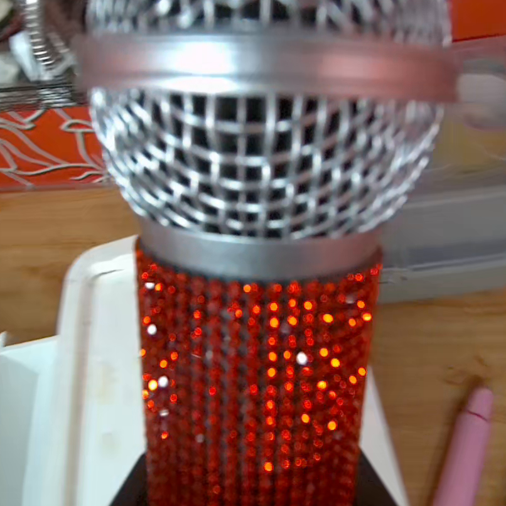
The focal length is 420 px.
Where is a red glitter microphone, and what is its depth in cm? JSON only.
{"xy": [269, 73], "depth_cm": 4.9}
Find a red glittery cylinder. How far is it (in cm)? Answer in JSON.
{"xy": [252, 353], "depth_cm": 5.8}
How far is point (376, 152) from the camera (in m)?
0.055
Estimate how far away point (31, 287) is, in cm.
60.8
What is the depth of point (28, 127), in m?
0.611
